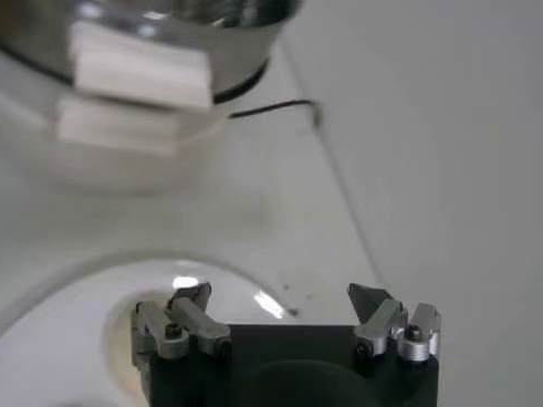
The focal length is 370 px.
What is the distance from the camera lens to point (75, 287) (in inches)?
11.24

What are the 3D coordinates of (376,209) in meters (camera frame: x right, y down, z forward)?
(0.149, 0.009, 0.525)

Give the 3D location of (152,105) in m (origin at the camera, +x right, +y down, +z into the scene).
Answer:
(-0.089, -0.073, 0.271)

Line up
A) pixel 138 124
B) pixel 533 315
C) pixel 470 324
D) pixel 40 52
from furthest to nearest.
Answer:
pixel 470 324
pixel 533 315
pixel 138 124
pixel 40 52

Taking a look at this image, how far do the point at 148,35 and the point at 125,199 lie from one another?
202 millimetres

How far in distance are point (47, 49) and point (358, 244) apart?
1.374 ft

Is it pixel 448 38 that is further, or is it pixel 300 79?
pixel 300 79

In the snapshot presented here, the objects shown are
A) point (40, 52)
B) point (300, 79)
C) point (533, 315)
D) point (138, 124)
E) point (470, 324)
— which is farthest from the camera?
point (300, 79)

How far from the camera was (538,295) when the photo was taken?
0.364 meters

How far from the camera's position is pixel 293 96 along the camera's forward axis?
0.622 m

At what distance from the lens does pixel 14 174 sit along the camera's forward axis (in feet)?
1.117

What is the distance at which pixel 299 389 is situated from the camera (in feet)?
0.404

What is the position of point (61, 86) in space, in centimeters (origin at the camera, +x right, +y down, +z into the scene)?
(-14.1, -7.8, 24.3)

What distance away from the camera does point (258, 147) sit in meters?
0.520

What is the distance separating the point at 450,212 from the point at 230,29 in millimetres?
333

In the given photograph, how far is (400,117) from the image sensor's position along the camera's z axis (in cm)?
48.6

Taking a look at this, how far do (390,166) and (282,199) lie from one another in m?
0.155

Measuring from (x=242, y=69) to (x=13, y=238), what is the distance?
0.244 metres

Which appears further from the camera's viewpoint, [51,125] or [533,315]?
[533,315]

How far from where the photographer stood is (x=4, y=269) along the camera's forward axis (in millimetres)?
296

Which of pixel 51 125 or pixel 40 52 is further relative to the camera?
pixel 51 125

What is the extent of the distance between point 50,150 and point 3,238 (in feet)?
0.282

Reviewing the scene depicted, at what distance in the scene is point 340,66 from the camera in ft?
1.881
